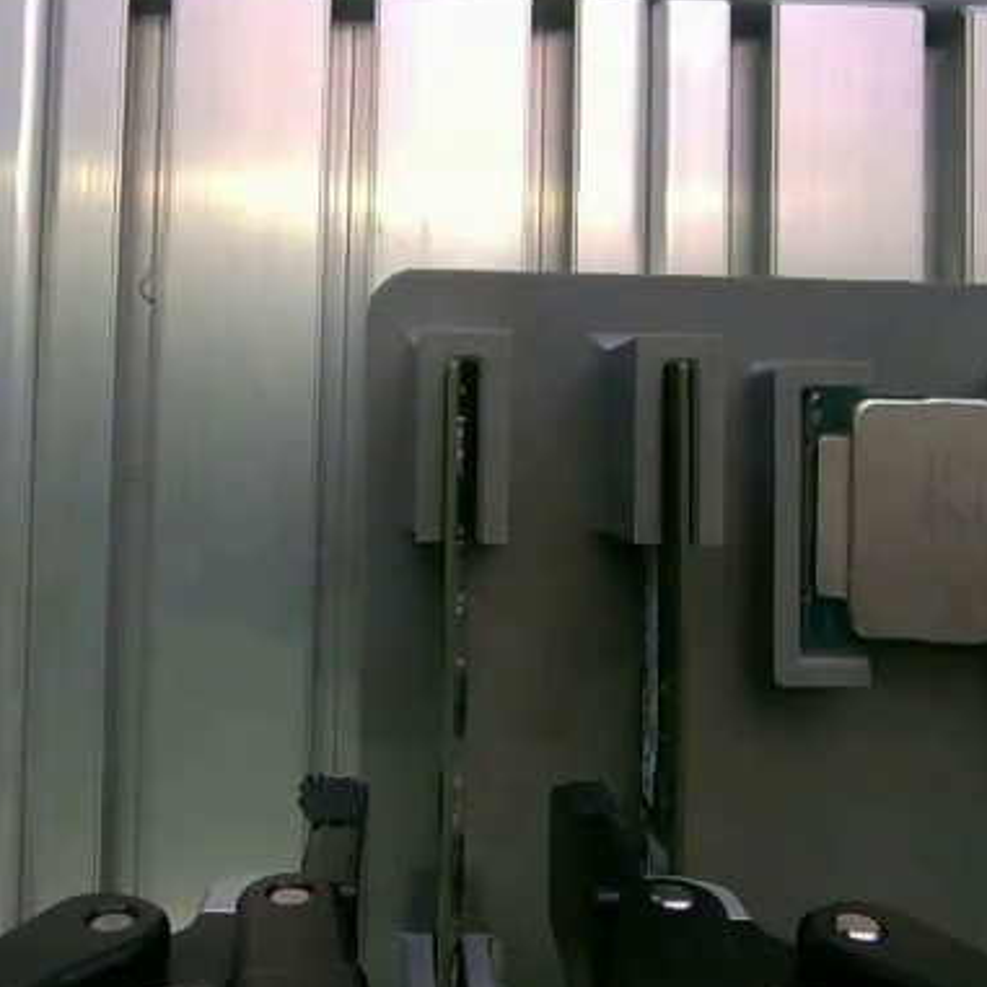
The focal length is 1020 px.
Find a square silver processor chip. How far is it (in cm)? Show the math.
Position in the image: (957, 477)
Edge pixels: (953, 641), (957, 400)
Span in the image = sqrt((957 - 953)^2 + (641 - 400)^2) = 241 px
True span: about 4.3 cm
Distance = focal length * true span / span in the image = 1020 * 4.3 / 241 = 18.2 cm
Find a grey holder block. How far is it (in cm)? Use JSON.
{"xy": [633, 361], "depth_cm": 17.2}
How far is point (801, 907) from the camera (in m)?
0.19
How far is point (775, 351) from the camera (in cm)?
19.4
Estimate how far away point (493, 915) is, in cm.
18.7
